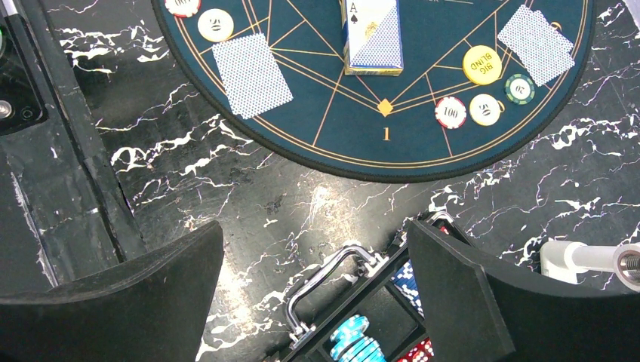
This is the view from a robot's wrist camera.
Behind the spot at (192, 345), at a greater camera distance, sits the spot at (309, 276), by 26cm.
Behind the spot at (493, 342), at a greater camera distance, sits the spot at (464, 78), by 33cm.
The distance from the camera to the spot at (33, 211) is 34cm.
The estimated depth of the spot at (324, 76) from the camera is 39cm.
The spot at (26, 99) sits 35cm from the camera.
